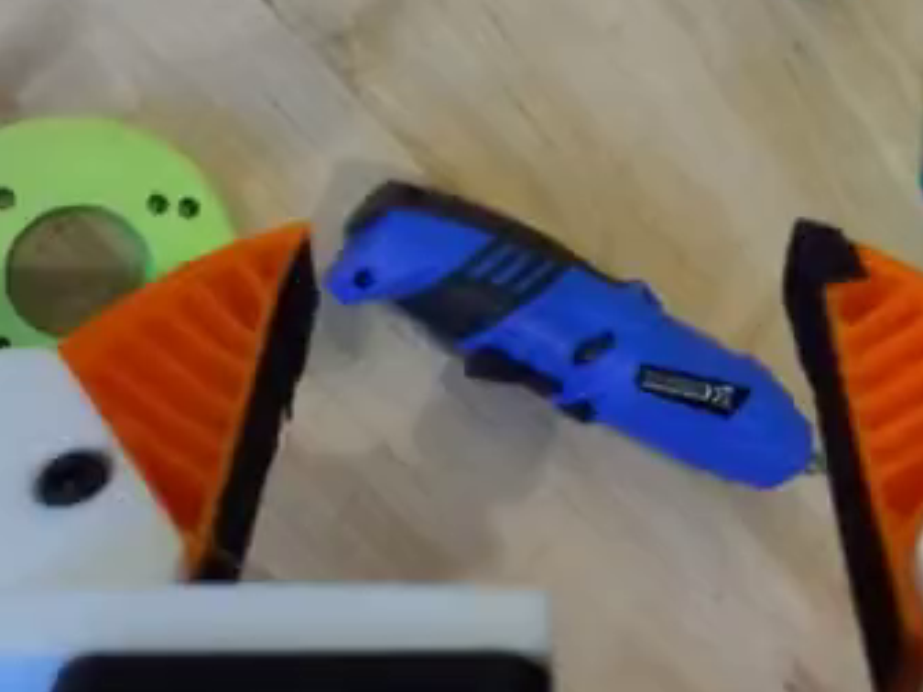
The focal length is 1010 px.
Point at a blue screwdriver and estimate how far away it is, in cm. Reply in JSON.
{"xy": [561, 344], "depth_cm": 33.6}
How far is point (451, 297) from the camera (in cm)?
32.2
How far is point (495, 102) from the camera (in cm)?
37.1
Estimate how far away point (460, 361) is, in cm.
35.7
